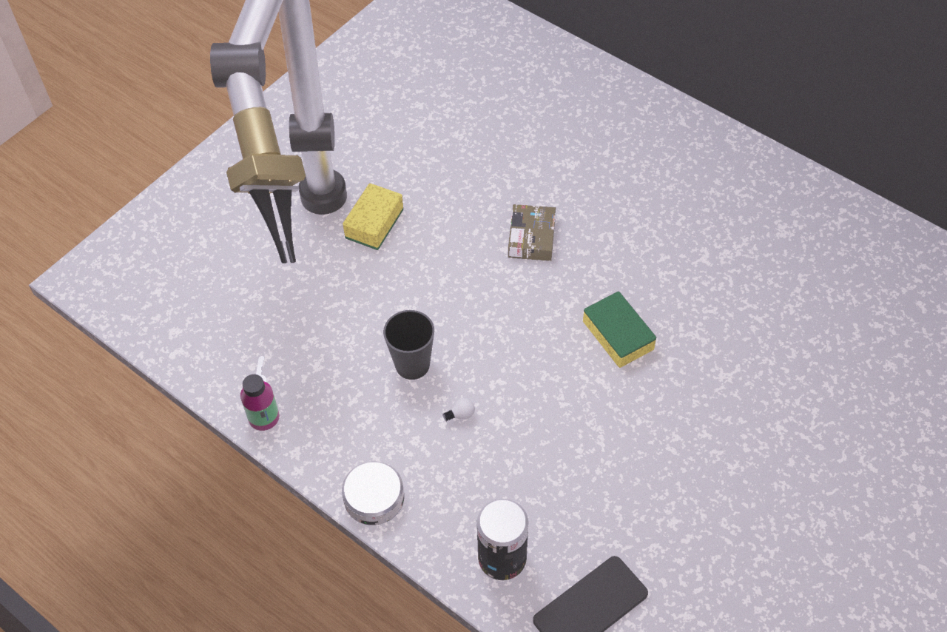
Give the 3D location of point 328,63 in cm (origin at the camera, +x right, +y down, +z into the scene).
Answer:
(-26.0, -45.5, 218.2)

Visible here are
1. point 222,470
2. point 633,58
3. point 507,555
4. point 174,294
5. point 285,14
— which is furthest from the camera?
point 222,470

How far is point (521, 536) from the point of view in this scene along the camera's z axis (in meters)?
1.54

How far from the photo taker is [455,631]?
2.33 meters

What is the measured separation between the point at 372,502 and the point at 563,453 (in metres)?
0.28

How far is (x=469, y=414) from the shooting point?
1.75 metres

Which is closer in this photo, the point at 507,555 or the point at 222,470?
the point at 507,555

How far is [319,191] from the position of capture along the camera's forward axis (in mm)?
1958

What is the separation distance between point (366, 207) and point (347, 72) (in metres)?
0.35

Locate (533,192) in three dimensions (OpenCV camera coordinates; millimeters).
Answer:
(100, -205, 2007)

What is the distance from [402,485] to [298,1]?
0.69 metres

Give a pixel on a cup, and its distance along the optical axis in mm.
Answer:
(410, 337), 1809 mm

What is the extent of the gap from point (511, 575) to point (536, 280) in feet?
1.63

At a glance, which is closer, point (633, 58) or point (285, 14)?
point (285, 14)

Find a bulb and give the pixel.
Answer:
[460, 410]

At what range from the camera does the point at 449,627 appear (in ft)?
7.68

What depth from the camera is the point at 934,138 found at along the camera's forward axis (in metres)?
1.84

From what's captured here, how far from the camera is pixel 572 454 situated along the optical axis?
1.73 metres

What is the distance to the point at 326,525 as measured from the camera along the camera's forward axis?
2462 millimetres
